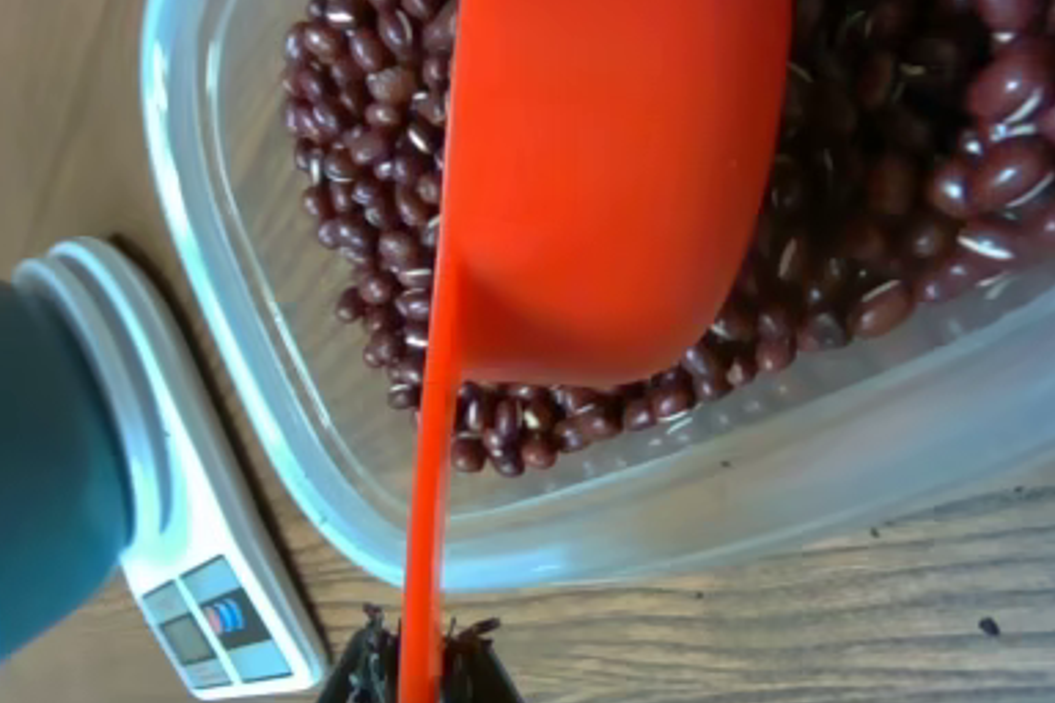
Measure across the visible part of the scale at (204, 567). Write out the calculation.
Actual size ≈ 21.2 cm
Edges: (57, 245), (260, 692)
Size in the image = √((260 - 57)² + (692 - 245)²) = 491 px
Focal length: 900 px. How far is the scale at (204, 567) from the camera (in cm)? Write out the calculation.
Distance from the camera = focal length · actual size / size in the image = 900 · 21.2 / 491 = 38.9 cm
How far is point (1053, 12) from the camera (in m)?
0.090
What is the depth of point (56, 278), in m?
0.366
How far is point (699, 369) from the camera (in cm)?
12.8
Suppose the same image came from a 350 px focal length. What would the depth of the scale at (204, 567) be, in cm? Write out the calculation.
Distance from the camera = focal length · actual size / size in the image = 350 · 21.2 / 491 = 15.1 cm
